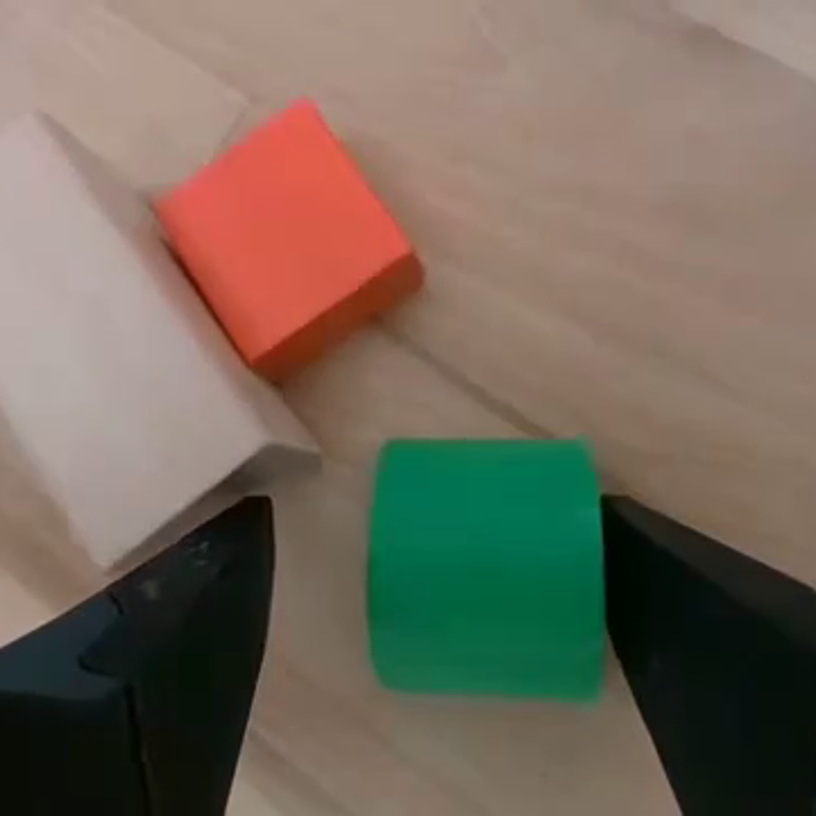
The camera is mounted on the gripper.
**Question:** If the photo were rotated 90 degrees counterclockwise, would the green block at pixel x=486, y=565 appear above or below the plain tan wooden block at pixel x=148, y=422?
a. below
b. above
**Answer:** b.

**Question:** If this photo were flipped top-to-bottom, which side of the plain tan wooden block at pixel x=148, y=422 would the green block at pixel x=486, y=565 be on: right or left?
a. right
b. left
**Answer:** a.

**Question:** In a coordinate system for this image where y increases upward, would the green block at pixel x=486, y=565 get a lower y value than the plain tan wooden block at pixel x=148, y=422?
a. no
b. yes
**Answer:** b.

